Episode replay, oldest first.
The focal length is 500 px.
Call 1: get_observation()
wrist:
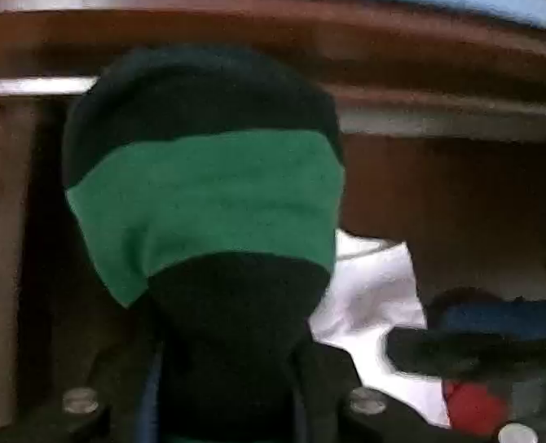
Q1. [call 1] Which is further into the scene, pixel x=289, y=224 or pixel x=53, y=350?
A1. pixel x=53, y=350

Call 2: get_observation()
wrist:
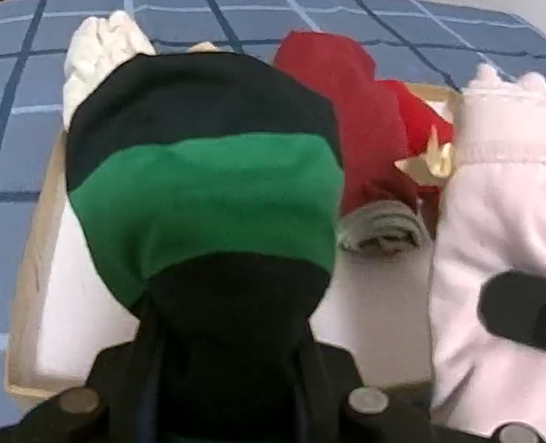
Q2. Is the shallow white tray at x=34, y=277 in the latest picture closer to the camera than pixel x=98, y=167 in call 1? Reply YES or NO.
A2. NO

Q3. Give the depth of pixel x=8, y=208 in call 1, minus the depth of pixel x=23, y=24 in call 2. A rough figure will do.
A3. -0.31 m

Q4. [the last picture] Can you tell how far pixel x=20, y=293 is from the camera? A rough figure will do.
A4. 0.20 m

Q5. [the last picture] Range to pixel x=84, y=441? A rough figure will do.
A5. 0.07 m

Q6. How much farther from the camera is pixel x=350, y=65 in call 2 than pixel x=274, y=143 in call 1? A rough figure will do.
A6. 0.21 m

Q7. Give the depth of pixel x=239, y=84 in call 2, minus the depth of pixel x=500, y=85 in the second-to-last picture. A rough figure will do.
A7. -0.06 m

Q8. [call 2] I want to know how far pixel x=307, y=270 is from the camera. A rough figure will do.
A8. 0.11 m

